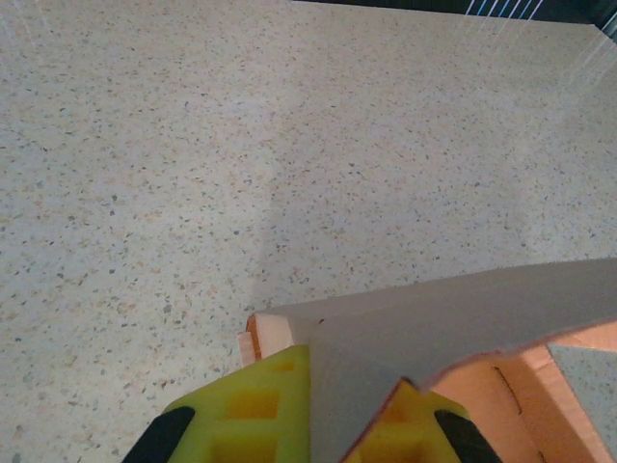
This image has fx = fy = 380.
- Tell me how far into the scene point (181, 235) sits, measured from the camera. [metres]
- about 0.231 metres
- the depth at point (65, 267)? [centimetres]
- about 20.6 centimetres
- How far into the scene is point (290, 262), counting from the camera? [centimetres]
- about 23.6 centimetres
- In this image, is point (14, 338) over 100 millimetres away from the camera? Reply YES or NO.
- YES
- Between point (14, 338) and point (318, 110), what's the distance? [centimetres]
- about 26.2 centimetres
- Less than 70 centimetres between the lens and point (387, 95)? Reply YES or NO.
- YES
